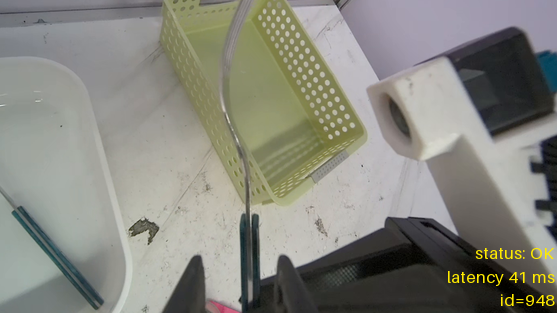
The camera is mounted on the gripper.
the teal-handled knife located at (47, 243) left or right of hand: Left
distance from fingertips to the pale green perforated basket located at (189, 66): 0.292 meters
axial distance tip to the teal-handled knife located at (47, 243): 0.119 meters
